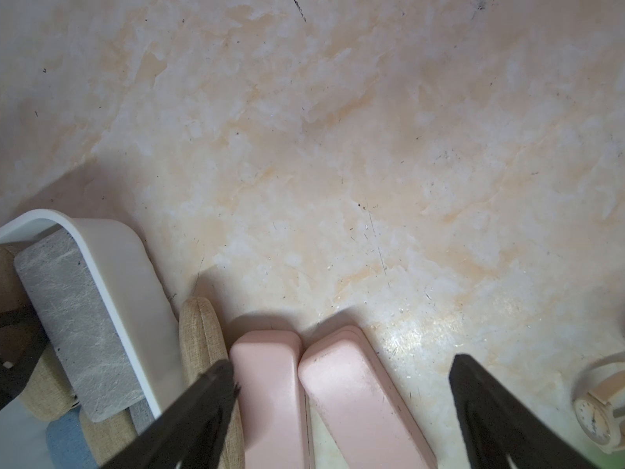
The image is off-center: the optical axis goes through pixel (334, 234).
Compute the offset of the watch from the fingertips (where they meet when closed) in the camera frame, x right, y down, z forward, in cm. [21.1, 9.0, 10.6]
